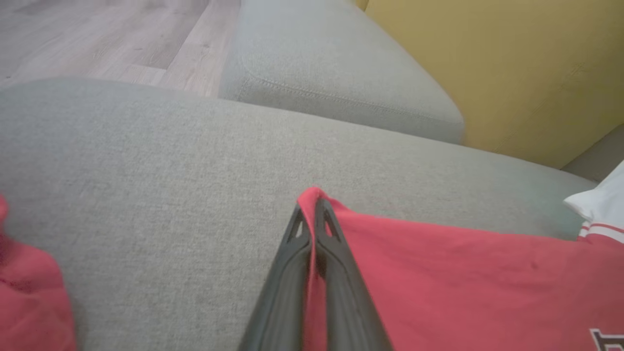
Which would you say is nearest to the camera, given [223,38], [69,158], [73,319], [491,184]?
[73,319]

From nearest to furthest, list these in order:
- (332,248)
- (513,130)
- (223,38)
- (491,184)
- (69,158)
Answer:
(332,248) < (69,158) < (491,184) < (513,130) < (223,38)

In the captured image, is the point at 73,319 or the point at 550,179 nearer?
the point at 73,319

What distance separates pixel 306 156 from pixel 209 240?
11.8 centimetres

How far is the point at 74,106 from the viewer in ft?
0.67

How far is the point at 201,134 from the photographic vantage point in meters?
0.21

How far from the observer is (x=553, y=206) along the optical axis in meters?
0.30

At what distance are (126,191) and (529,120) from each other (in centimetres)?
70.5

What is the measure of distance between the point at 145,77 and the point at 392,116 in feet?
3.02

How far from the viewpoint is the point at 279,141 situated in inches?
9.33

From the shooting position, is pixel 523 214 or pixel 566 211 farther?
pixel 566 211

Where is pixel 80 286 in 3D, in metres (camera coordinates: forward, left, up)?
(0.114, 0.116, -0.051)

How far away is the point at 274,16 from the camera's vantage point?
0.59 meters

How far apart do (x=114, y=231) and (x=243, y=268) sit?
3.09 inches

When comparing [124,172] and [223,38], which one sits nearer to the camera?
[124,172]

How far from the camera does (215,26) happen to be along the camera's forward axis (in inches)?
54.80

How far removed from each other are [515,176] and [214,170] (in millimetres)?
392

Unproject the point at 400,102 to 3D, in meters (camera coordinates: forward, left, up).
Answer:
(0.487, -0.183, 0.172)

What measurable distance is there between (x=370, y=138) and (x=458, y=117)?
39.4 centimetres

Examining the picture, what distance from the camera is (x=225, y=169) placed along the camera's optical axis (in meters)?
0.19

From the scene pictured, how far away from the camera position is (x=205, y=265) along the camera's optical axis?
0.14 m

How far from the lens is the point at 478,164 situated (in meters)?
0.32

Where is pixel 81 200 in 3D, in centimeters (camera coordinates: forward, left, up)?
(14.4, 14.5, -0.9)
